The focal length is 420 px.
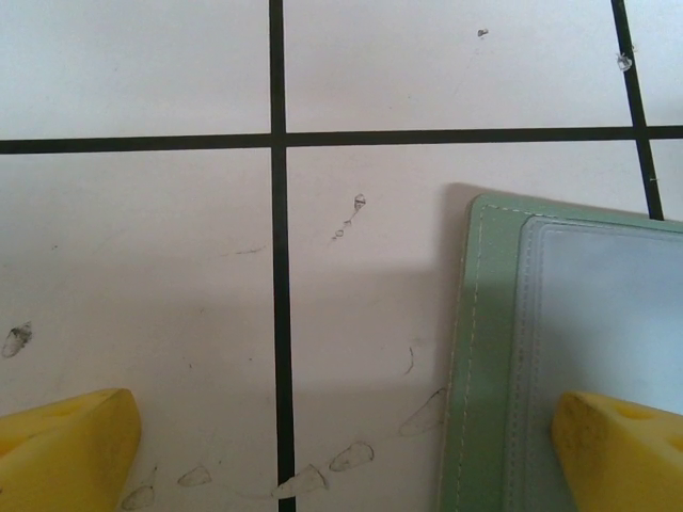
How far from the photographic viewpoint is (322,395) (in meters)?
0.100

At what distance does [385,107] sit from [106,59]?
76mm

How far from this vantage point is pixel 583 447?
8.4 cm

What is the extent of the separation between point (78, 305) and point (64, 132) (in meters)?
0.045

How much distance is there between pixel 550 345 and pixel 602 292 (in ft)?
0.063

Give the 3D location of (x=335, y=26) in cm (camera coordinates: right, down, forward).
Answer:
(-0.1, -6.5, 11.7)

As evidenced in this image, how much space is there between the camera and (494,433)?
0.098m

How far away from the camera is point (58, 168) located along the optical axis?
0.107 metres

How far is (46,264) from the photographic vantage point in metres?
0.102

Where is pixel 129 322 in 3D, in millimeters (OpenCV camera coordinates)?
(-50, 15, 101)

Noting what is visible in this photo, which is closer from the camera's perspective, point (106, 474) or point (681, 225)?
point (106, 474)

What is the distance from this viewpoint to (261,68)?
11.4 cm

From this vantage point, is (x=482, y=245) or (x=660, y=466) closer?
(x=660, y=466)

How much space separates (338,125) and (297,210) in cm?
2.6

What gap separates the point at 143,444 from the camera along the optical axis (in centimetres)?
9.6

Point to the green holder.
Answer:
(486, 364)

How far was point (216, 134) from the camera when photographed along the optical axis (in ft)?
0.361
